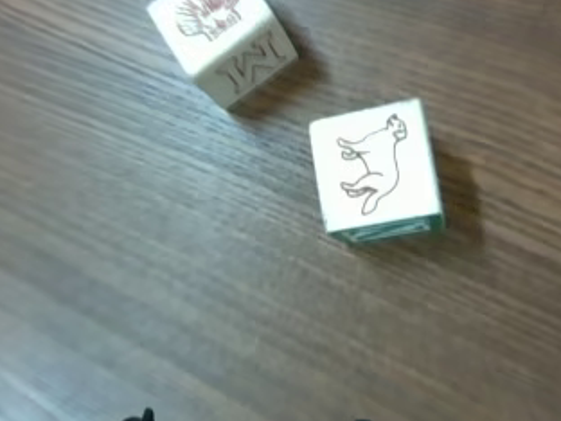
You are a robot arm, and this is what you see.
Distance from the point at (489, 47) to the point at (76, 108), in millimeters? 143mm
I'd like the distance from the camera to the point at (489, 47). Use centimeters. 17.8cm
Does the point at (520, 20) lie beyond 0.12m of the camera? yes
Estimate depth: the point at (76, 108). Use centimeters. 21.4cm
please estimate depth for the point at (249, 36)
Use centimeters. 16.7cm
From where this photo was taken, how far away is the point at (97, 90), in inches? 8.4in
